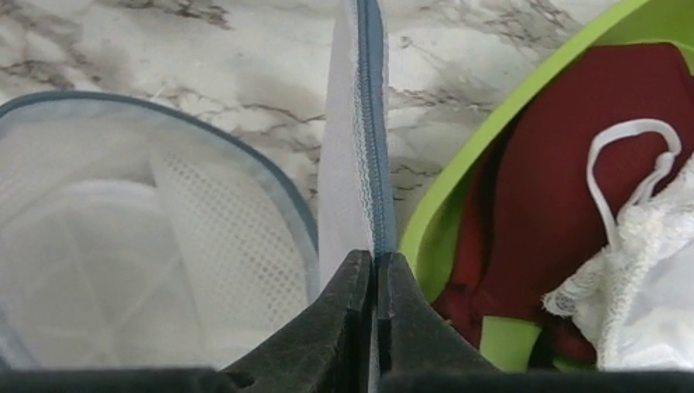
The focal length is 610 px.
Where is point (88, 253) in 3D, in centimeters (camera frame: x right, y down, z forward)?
(-13.1, 2.9, 32.3)

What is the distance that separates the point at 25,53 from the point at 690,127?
35.1 cm

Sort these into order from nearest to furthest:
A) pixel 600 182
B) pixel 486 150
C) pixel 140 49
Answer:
1. pixel 600 182
2. pixel 486 150
3. pixel 140 49

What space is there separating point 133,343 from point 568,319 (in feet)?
0.733

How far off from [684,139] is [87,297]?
1.014 ft

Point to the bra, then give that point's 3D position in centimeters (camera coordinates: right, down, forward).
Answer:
(603, 129), at (12.0, -3.1, 27.2)

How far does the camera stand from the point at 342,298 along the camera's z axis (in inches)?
4.31

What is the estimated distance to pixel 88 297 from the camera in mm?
323

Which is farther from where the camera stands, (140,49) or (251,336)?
(140,49)

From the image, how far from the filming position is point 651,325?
0.261m

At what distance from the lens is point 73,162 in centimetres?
32.2

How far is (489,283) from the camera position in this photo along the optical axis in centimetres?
31.6

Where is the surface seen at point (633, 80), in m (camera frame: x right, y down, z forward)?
(0.140, -0.057, 0.284)

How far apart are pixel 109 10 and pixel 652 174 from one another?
30.1cm

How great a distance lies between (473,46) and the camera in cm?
36.6

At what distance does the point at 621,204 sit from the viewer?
0.871 feet

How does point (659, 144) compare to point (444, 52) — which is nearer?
point (659, 144)

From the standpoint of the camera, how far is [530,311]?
0.322 meters

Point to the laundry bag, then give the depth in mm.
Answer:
(128, 225), 324 mm
